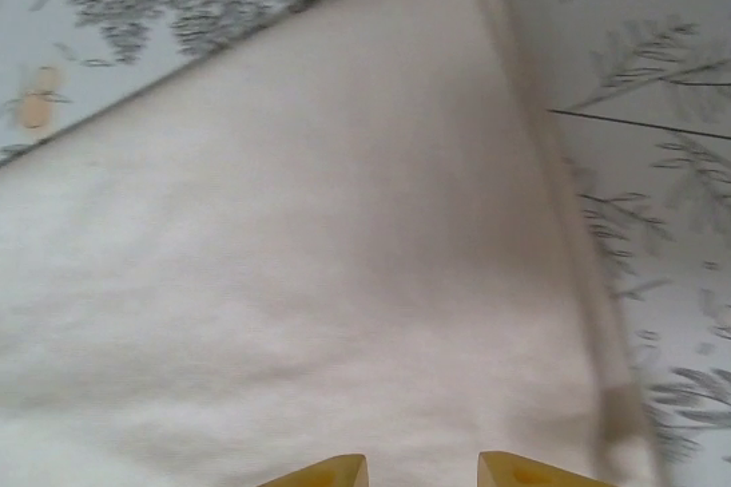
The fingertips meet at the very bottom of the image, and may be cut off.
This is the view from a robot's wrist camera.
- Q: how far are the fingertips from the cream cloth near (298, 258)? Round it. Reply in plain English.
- It's 8 centimeters.
